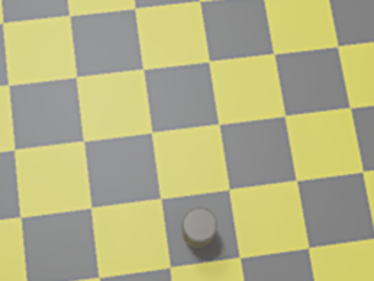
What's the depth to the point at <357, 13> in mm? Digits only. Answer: 494
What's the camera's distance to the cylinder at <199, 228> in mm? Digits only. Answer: 396
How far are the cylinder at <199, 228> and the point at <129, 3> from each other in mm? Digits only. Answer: 211
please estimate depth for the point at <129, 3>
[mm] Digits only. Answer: 492
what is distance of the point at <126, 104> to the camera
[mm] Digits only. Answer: 465
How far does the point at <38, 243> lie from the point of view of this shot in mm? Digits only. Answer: 428
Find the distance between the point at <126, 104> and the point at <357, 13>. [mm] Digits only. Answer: 215
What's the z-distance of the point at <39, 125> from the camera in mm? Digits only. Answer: 458
